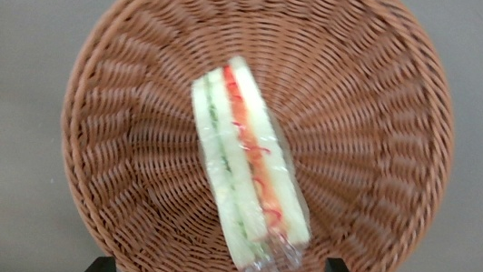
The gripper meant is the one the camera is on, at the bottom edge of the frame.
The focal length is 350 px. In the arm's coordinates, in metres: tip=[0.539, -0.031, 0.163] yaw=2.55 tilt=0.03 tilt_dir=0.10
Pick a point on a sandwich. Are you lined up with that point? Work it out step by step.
Sandwich: pixel (247, 173)
Spot straight below the gripper: (230, 225)
Gap right in the picture ≈ 0.010 m
Gap up in the picture ≈ 0.027 m
Picture right, in the arm's axes = (cos(yaw), sin(yaw)) = (cos(2.55), sin(2.55)) = (-0.830, 0.558)
Picture up, in the arm's axes = (-sin(yaw), cos(yaw)) = (-0.558, -0.830)
Move = gap right × picture right + gap up × picture up = 0.010 × (-0.830, 0.558) + 0.027 × (-0.558, -0.830) = (-0.023, -0.017) m
Target = tip + move = (0.539, -0.031) + (-0.023, -0.017) = (0.516, -0.048) m
Length of the move = √((-0.023)² + (-0.017)²) = 0.029 m
Lined up (within 0.02 m)? 0.029 ≥ 0.02, so no
